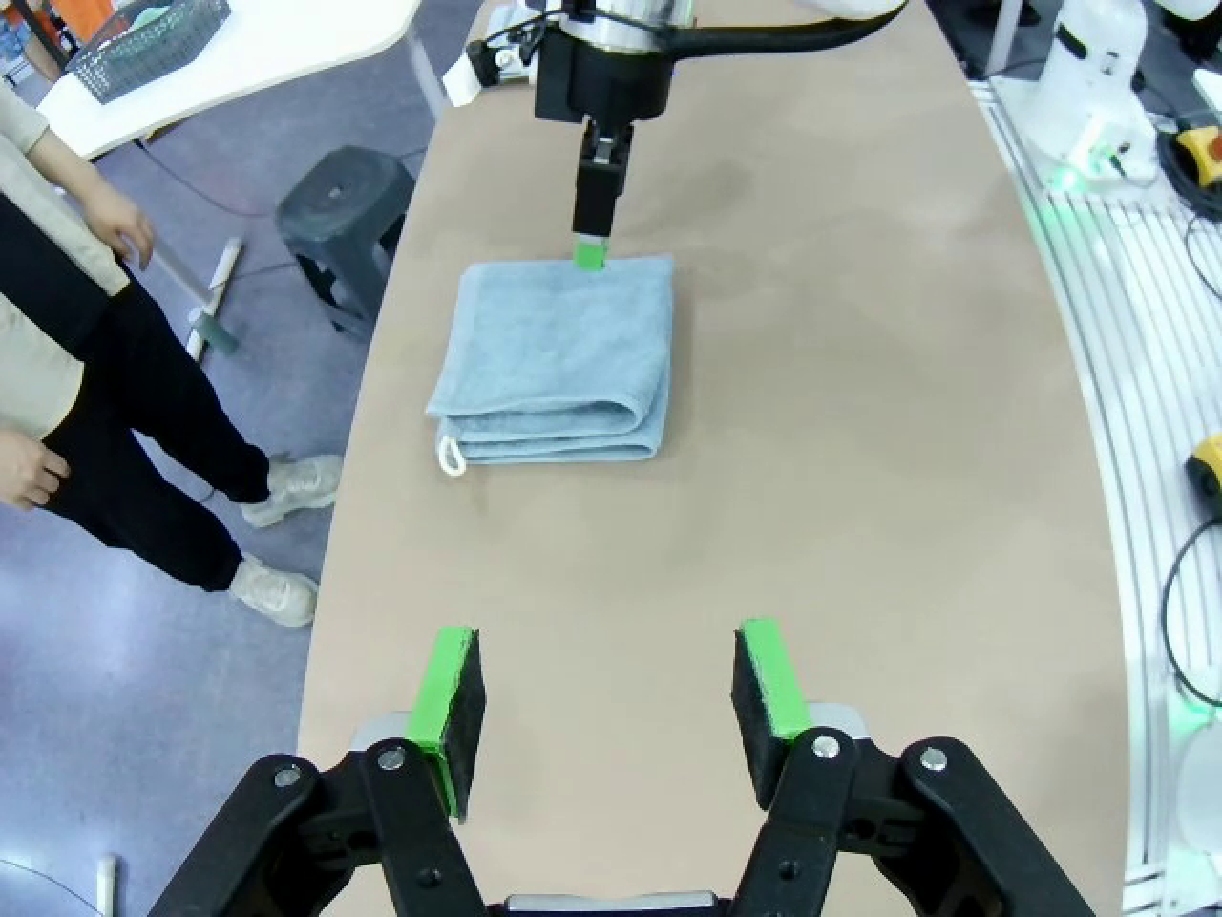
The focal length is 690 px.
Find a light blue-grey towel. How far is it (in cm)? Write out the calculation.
Position in the image: (558, 358)
Opposite edges: (444, 368), (669, 362)
Apparent span = √((669 − 444)² + (368 − 362)²) = 225 px
Real span ≈ 17.7 cm
Distance = focal length × real span ÷ apparent span = 690 × 17.7 ÷ 225 = 54.3 cm
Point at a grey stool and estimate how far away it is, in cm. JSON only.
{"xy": [340, 218], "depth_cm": 130.7}
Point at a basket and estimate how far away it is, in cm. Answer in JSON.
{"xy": [121, 58], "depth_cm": 87.5}
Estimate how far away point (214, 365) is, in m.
1.79
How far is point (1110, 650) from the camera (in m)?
0.38
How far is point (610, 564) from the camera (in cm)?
47.0
